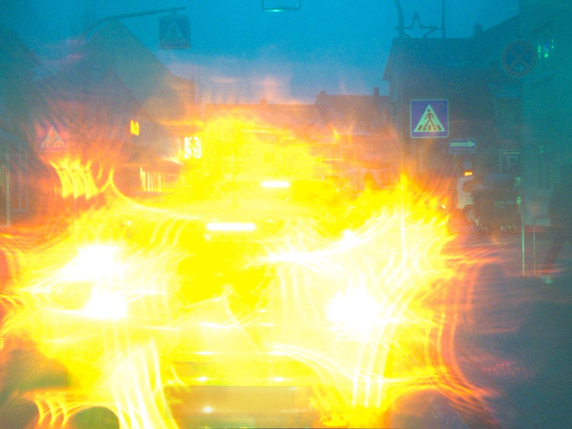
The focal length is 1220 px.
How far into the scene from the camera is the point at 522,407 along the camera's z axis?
8.30 meters

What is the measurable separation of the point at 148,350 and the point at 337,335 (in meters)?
0.94

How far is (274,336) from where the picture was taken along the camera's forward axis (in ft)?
19.7

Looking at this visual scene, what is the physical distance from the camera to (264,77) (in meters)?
5.96

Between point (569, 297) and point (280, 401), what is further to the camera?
point (569, 297)

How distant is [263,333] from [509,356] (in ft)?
17.1

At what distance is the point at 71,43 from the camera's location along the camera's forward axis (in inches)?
1199

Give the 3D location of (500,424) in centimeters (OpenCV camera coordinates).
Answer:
(137, 133, 780)

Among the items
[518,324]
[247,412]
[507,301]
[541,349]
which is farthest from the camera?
[507,301]

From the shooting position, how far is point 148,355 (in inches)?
235

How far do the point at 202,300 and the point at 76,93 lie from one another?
1000 inches

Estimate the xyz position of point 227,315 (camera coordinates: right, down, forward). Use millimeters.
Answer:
(-285, 490, 5973)

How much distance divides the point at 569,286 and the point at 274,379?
11830 millimetres

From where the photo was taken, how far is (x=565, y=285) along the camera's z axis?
17243mm

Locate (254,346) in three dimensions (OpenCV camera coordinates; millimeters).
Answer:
(-153, 644, 6000)

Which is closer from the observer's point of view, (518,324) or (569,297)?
(518,324)

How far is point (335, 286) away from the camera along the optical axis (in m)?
6.07

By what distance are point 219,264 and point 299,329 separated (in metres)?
0.52

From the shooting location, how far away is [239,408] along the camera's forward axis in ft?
19.4

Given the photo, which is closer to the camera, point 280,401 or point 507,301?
point 280,401

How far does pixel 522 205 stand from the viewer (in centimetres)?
3499

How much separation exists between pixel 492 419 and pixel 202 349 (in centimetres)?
273

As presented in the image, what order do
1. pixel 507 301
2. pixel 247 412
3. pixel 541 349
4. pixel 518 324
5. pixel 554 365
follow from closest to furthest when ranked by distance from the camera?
pixel 247 412 < pixel 554 365 < pixel 541 349 < pixel 518 324 < pixel 507 301
